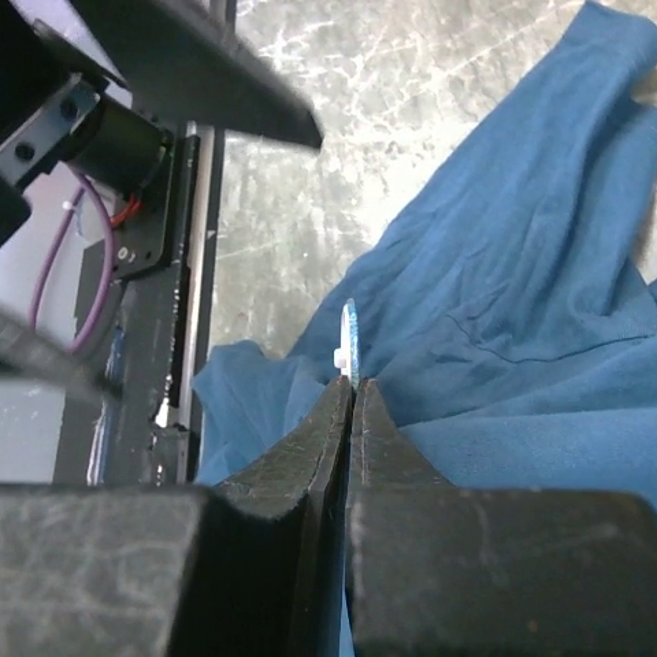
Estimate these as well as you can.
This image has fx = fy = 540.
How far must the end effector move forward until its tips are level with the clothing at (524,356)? 0.056 meters
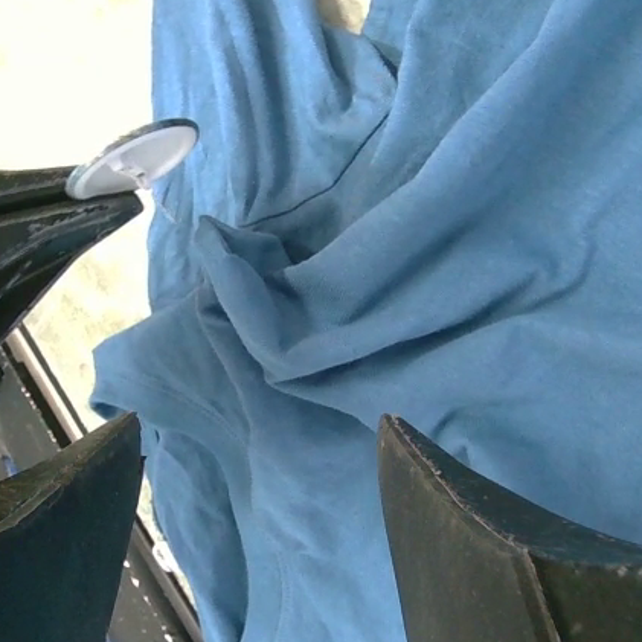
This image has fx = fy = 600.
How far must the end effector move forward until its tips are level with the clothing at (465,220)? 0.068 meters
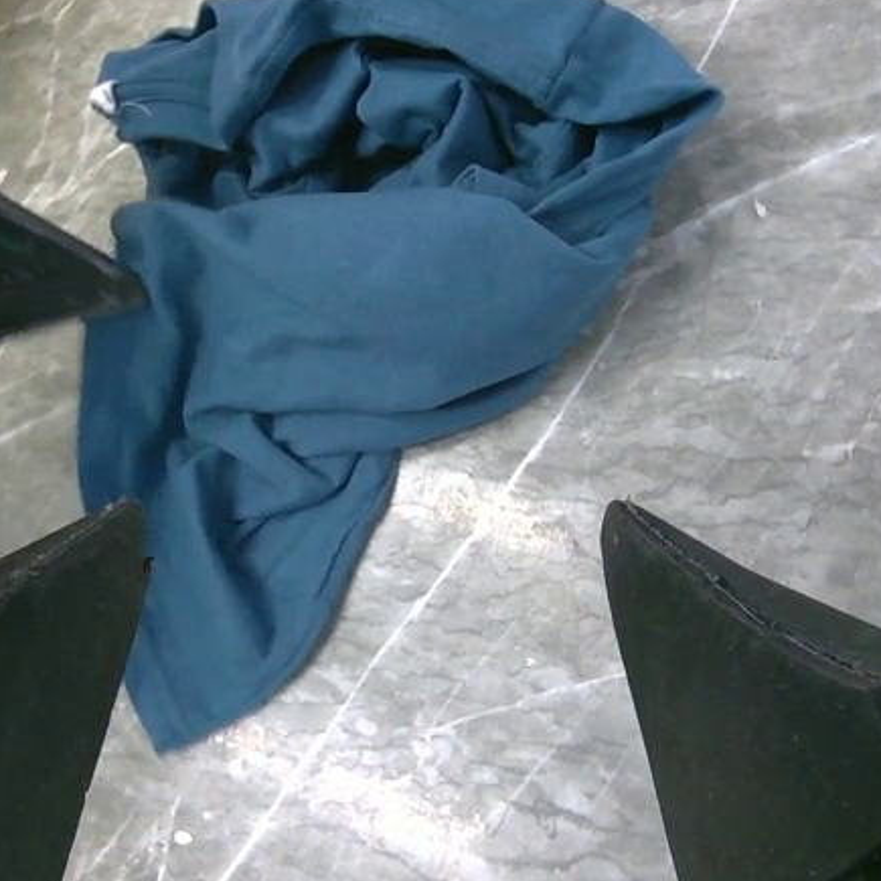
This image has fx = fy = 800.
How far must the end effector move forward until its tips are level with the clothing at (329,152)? 0.230 meters
